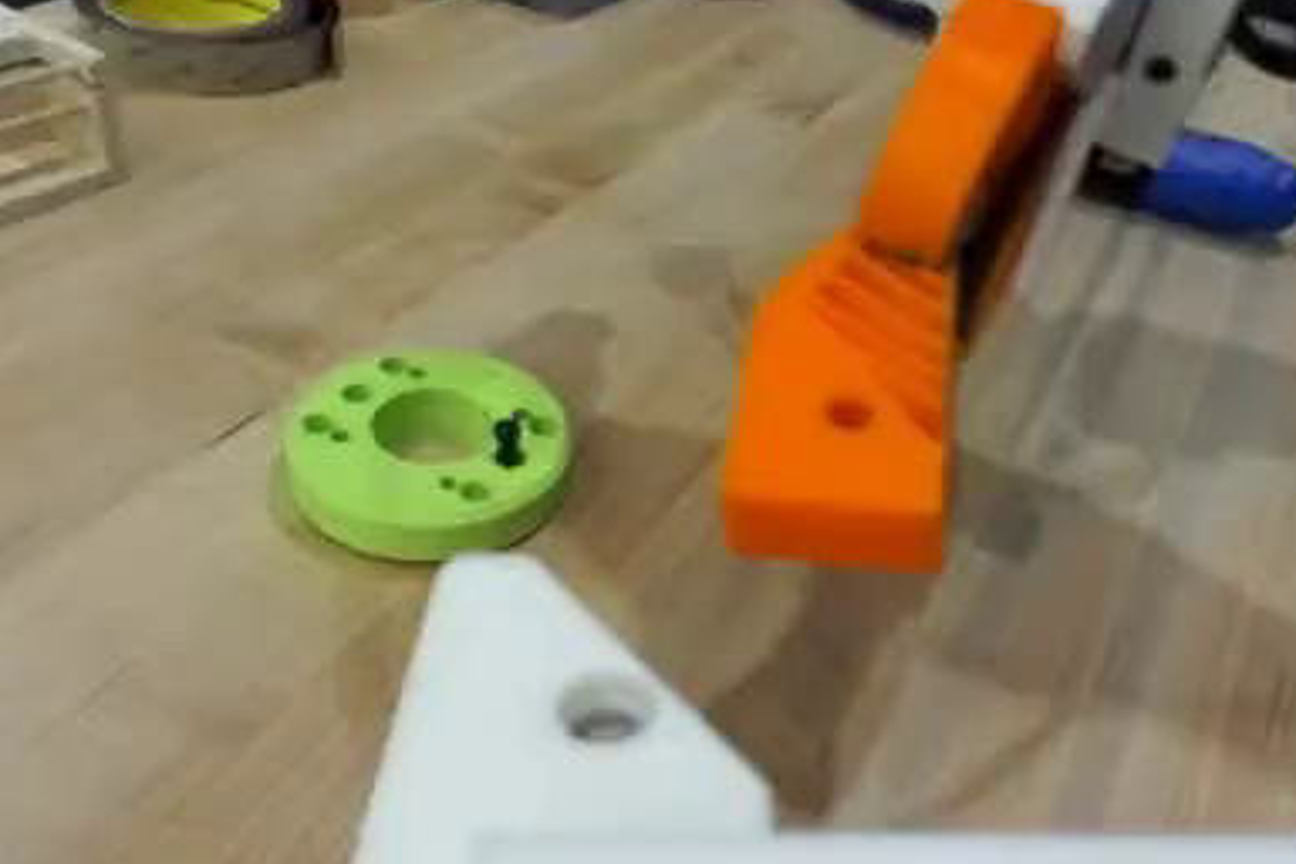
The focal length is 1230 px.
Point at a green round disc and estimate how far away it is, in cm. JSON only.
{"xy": [423, 484], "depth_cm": 37.2}
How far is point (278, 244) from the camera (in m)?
0.492
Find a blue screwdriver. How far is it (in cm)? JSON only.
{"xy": [1226, 190], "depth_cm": 61.7}
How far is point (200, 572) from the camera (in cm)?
35.5
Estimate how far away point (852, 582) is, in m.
0.396
